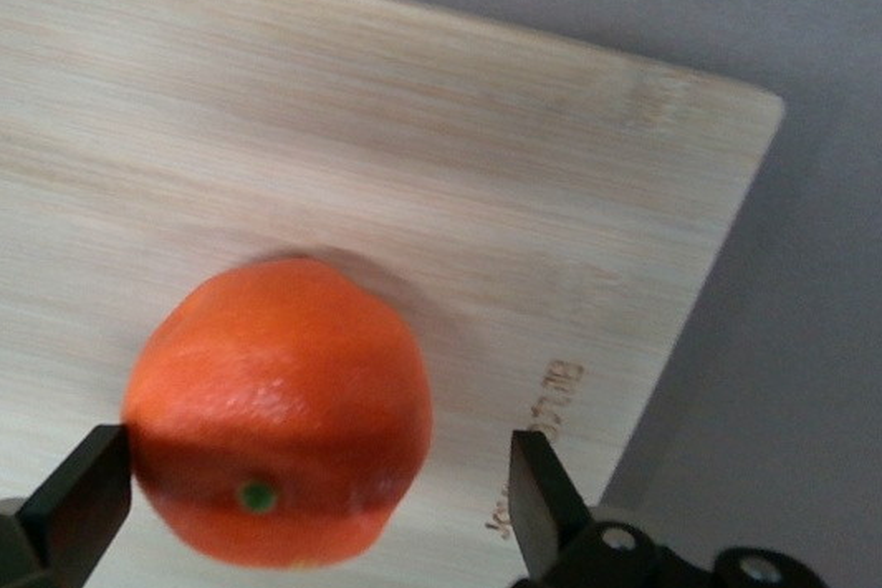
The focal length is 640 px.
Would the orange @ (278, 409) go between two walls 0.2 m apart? Yes
